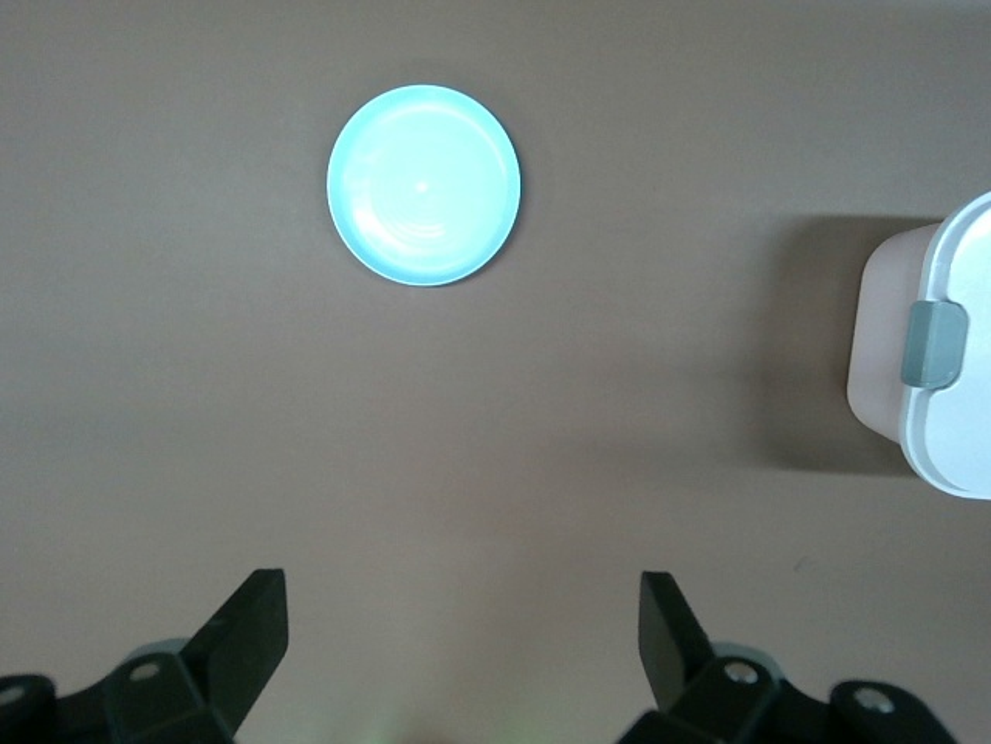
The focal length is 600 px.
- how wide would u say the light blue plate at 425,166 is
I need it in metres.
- roughly 0.184 m
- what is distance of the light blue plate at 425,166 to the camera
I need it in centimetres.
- Roughly 58.0 cm.
